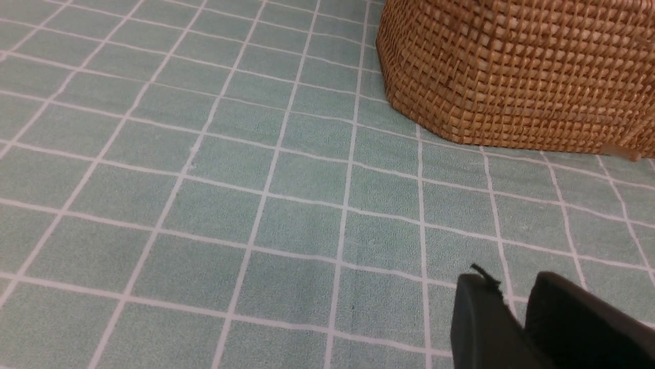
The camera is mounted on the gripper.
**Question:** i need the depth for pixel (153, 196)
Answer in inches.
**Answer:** 9.6

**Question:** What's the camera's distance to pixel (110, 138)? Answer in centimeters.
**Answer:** 26.8

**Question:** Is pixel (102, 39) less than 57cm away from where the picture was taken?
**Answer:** Yes

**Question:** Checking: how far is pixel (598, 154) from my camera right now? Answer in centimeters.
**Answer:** 35.6

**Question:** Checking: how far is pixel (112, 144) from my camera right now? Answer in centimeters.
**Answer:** 26.4

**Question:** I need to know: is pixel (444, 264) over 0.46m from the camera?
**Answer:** No

